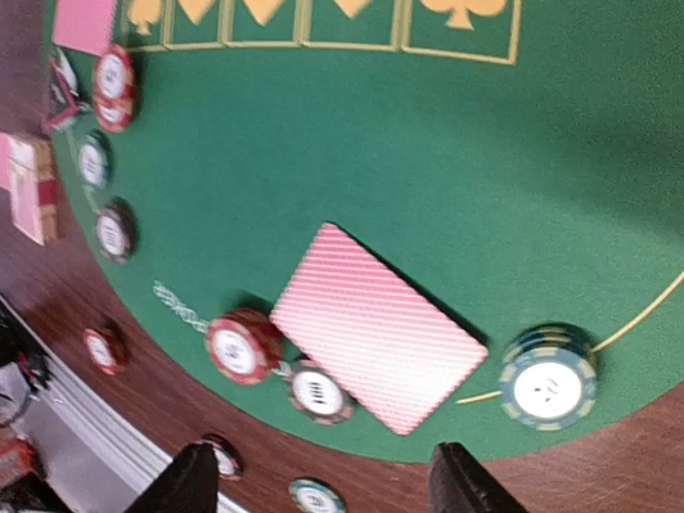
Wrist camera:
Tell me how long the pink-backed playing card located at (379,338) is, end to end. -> ~0.090 m
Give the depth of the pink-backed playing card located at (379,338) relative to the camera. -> ~0.188 m
